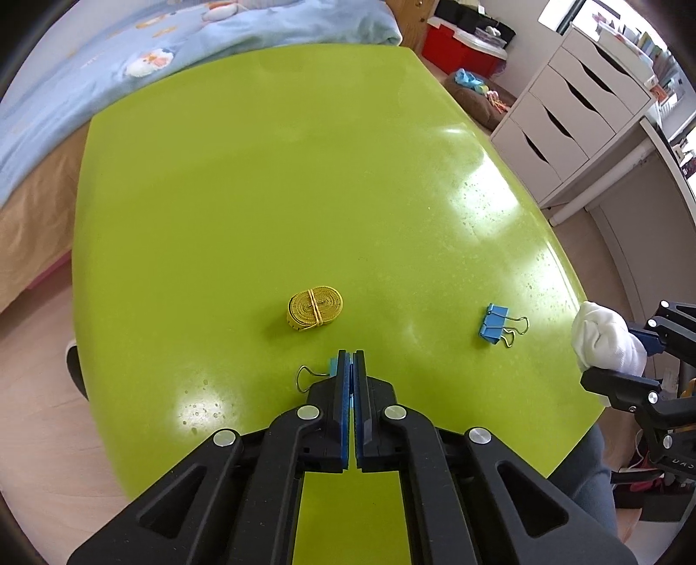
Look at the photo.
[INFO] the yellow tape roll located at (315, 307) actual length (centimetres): 3.1
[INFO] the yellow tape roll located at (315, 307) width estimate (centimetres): 2.0
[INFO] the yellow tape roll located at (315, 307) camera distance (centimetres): 14.0
